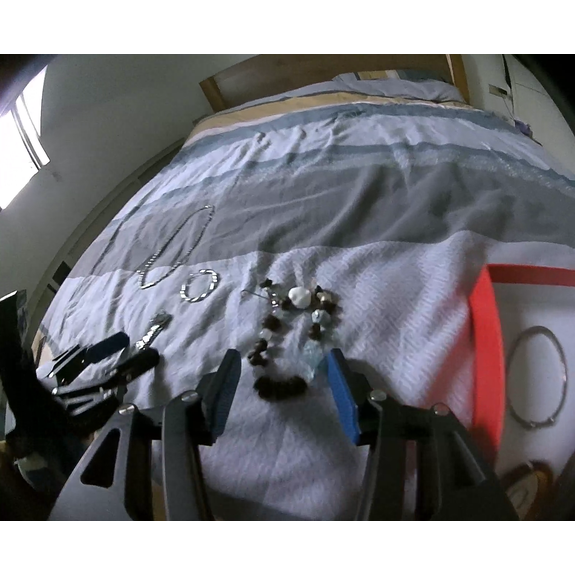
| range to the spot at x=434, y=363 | 9.1 cm |
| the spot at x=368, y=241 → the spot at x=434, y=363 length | 10.4 cm |
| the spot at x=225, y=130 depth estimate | 87.3 cm |
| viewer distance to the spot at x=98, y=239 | 54.5 cm |
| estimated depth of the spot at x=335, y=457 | 8.2 cm |
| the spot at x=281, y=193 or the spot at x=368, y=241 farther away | the spot at x=281, y=193 |
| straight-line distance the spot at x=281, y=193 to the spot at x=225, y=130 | 96.6 cm |
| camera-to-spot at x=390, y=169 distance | 22.5 cm |
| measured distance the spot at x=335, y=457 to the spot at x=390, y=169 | 28.9 cm |
